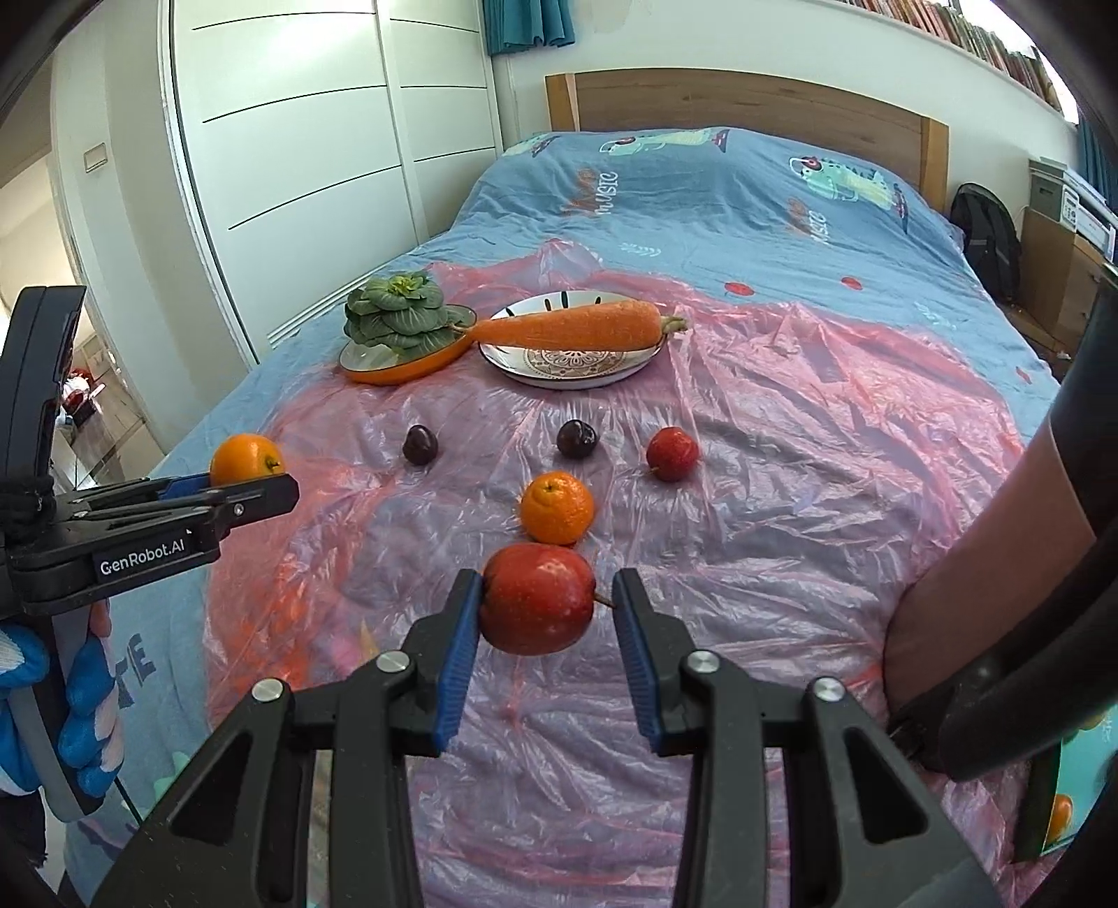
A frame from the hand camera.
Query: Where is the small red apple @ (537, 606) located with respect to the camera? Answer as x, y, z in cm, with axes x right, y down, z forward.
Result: (-0.2, 3.4, 10.3)
